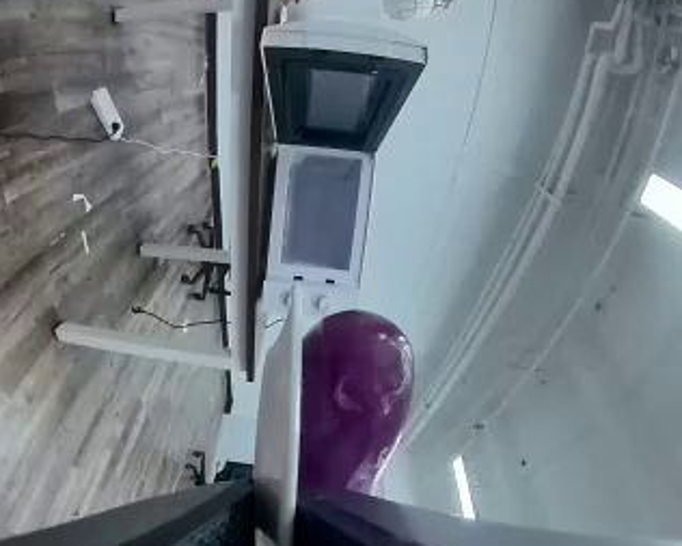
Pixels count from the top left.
**In this photo, does the eggplant located at 355,396 lie less than 9.9 in from the point the shot was taken from? Answer yes or no.**
Yes

**In this photo, does point 121,467 lie less than 30 in from the point the shot was taken from? Answer yes or no.**
No

**In this photo, does point 7,469 lie less than 10 in from the point the shot was taken from? Answer yes or no.**
No

**In this photo, does point 544,145 lie less than 230 in from the point the shot was taken from? Answer yes or no.**
Yes

**In this photo, does point 55,281 lie less than 80 in from the point the shot was taken from? Answer yes or no.**
Yes

**In this photo, does point 46,484 lie less than 20 in from the point the shot was taken from? Answer yes or no.**
No

**Depth to point 421,283, please. Answer in inches. Just the number.**
135.1

**Need depth of point 506,262 from the camera. Answer in inches. Just the number.**
116.6

